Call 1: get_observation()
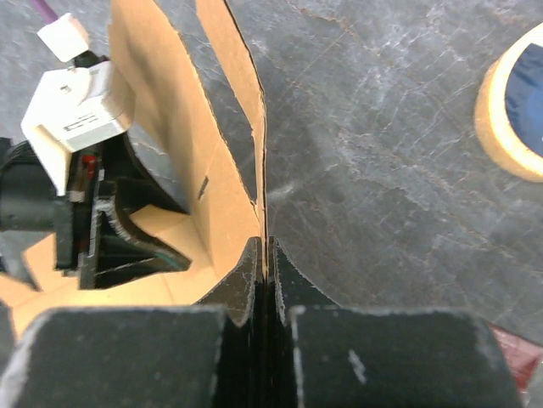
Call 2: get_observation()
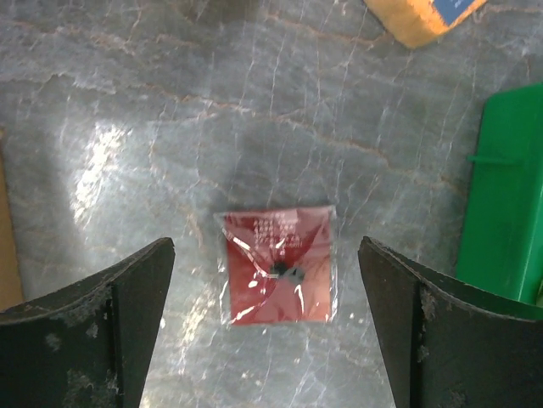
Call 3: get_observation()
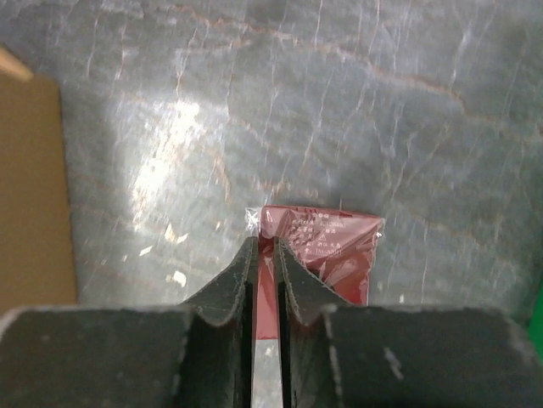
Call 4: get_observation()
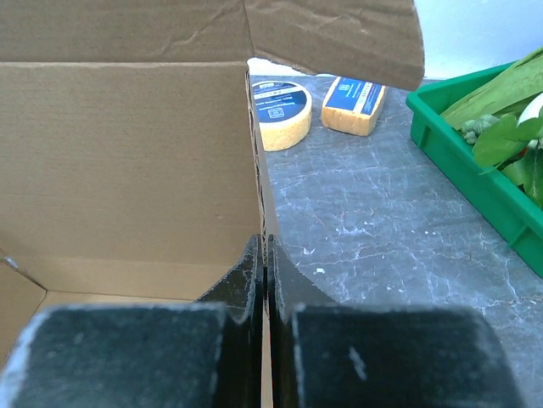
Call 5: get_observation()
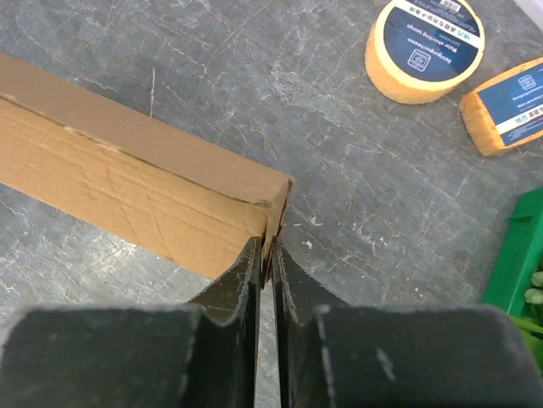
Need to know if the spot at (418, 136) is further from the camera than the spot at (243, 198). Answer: yes
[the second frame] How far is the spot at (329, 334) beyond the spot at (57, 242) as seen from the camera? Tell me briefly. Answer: Roughly 0.029 metres.
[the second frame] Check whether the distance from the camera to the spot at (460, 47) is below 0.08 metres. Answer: no
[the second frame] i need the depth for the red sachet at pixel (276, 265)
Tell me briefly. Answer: Roughly 0.193 metres.
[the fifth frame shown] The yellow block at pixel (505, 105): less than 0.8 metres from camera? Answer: yes
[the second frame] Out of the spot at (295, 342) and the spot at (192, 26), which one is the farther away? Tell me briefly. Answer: the spot at (295, 342)
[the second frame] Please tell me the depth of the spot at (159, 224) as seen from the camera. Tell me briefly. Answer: Maybe 0.183 metres.
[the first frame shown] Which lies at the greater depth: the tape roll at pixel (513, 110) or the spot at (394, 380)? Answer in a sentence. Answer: The tape roll at pixel (513, 110) sits farther back.
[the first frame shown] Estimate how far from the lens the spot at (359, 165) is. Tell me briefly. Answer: 0.282 metres, roughly.
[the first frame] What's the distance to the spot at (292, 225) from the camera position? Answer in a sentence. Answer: It's 0.302 metres away.
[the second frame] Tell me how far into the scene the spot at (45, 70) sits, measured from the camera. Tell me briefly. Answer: Approximately 0.161 metres.
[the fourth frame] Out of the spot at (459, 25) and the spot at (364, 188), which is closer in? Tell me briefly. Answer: Closer: the spot at (364, 188)
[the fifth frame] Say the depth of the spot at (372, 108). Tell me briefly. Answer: 0.356 metres from the camera.
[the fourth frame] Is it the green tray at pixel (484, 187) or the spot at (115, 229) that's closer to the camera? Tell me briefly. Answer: The spot at (115, 229), I think.
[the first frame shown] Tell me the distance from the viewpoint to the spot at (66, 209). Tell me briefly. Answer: Depth: 0.204 metres.
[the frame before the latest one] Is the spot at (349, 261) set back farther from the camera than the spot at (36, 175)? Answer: yes
